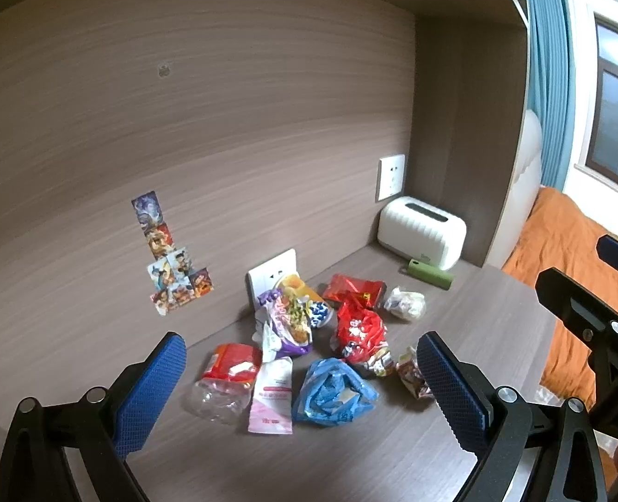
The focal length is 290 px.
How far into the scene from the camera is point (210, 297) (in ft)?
1.213

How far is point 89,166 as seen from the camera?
7.76 inches

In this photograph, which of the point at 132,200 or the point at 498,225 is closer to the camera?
the point at 132,200

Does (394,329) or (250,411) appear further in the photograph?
(394,329)

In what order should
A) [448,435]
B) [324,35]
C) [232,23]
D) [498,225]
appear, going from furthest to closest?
[498,225], [324,35], [448,435], [232,23]

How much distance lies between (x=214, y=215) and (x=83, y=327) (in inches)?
8.47

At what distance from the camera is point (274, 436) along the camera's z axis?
0.901 feet

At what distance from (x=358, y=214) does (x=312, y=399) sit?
0.348m

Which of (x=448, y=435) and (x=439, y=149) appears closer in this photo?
(x=448, y=435)

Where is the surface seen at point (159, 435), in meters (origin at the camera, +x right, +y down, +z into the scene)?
(-0.183, 0.227, 0.261)

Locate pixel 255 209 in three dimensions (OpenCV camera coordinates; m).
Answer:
(-0.068, -0.054, 0.358)

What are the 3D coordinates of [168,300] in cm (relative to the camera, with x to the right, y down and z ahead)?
(-17.7, 6.2, 32.3)

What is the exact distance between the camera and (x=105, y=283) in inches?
10.00

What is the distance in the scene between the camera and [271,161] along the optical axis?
34.2 cm

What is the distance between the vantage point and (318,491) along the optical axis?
0.720 ft

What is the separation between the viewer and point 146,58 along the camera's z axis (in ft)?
0.611

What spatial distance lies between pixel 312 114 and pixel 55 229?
0.333 meters

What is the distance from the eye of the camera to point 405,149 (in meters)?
0.537

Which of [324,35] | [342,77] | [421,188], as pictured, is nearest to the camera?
[324,35]

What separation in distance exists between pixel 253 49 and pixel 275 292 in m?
0.309

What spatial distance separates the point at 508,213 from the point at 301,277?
71.9 centimetres

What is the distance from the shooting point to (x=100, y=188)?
214 millimetres

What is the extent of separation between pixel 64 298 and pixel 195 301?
0.175 metres
